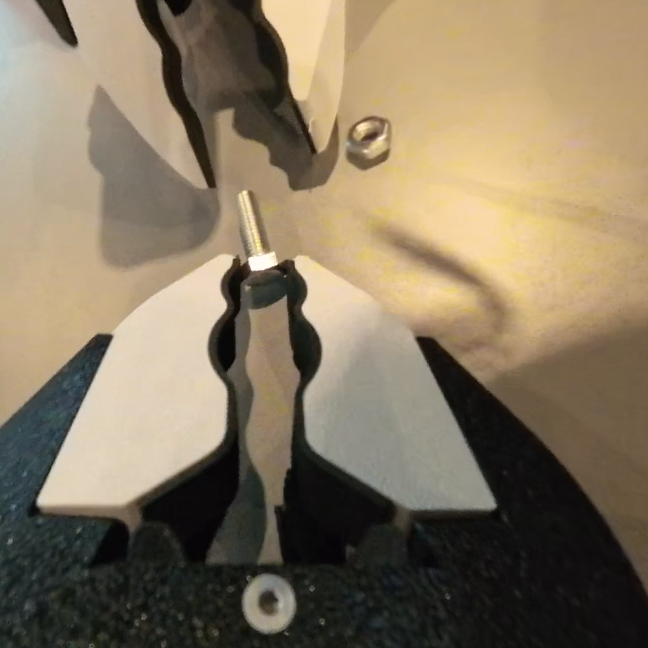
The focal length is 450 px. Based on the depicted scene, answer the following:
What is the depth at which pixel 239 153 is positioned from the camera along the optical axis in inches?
6.39

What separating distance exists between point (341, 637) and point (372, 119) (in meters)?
0.148

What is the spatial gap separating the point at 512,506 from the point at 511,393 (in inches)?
2.68

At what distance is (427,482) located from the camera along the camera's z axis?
71mm

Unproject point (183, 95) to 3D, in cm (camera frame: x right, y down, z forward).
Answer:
(-4.6, -7.4, 13.3)

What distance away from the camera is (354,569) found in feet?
0.184

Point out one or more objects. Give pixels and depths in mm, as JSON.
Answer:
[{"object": "silver bolt", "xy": [253, 231], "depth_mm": 135}, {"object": "silver nut", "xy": [368, 134], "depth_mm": 156}, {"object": "tan table", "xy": [538, 222], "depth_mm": 143}]

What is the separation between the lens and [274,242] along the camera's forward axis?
0.152 m

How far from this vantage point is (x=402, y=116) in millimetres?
157

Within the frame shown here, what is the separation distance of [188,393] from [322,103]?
0.322 feet

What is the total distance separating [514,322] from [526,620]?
0.302ft

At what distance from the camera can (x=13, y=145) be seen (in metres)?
0.179

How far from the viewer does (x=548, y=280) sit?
0.139 m

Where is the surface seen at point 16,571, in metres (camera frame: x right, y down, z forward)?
(-0.039, 0.031, 0.053)

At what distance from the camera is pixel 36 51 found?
0.191 meters
